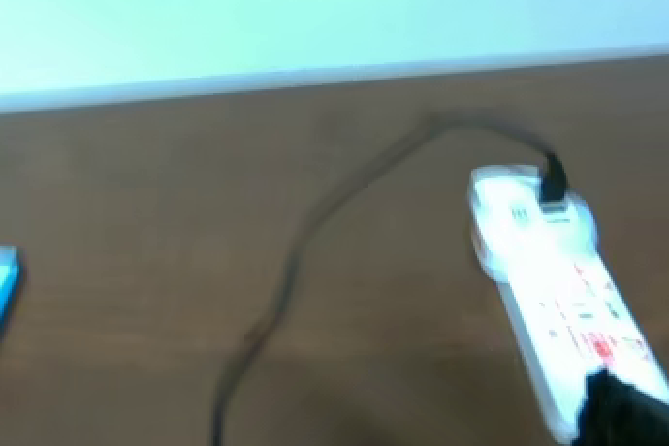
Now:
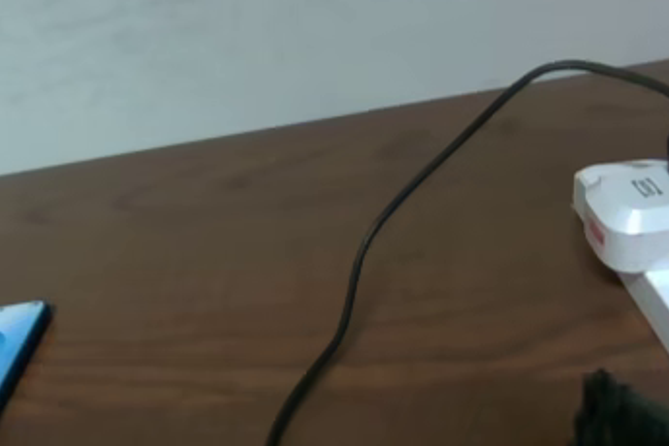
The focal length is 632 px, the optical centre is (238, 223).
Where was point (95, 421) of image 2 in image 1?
[75, 377]
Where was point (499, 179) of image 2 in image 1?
[414, 171]
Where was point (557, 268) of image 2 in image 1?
[449, 263]
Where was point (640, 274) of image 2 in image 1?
[507, 284]
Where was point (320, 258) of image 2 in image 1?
[261, 236]
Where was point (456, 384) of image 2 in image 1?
[364, 359]
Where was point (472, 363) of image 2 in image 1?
[377, 342]
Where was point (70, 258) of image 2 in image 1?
[34, 216]
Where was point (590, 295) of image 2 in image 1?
[471, 289]
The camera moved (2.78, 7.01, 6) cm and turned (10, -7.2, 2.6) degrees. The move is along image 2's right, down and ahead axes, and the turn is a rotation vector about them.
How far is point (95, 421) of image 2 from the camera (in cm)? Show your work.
In image 1: (75, 377)
Lens distortion: small
With the camera's turn undone = (75, 377) rotated by (-10, 7.2, -2.6) degrees = (160, 501)
Parallax in y = 501 − 421 = 80 px
Pixels from centre = 501 − 223 = 278 px
Depth = (focal length × move down − pixels from centre × move ahead) ÷ parallax = (632 × 7.01 − 278 × 6) ÷ 80 = (4430.32 − 1668) ÷ 80 = 2762.32 ÷ 80 = 34.5 cm
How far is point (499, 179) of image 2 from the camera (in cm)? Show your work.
In image 1: (414, 171)
Lens distortion: small
With the camera's turn undone = (414, 171) rotated by (-10, 7.2, -2.6) degrees = (503, 272)
Parallax in y = 272 − 179 = 93 px
Pixels from centre = 272 − 223 = 49 px
Depth = (focal length × move down − pixels from centre × move ahead) ÷ parallax = (632 × 7.01 − 49 × 6) ÷ 93 = (4430.32 − 294) ÷ 93 = 4136.32 ÷ 93 = 44.5 cm
